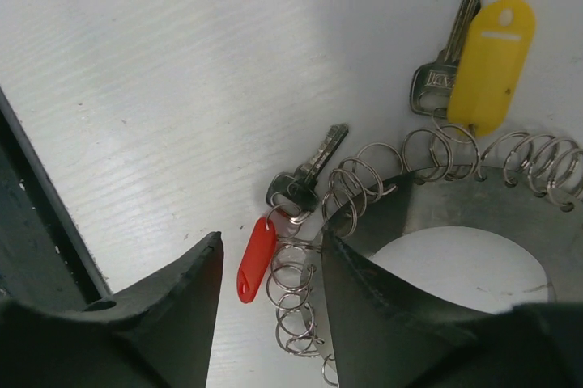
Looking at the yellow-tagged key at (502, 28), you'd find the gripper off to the left in this shot.
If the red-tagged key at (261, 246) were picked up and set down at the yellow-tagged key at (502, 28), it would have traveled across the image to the right.
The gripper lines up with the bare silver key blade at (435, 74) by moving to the right.
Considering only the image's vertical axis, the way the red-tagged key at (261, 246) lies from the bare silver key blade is down.
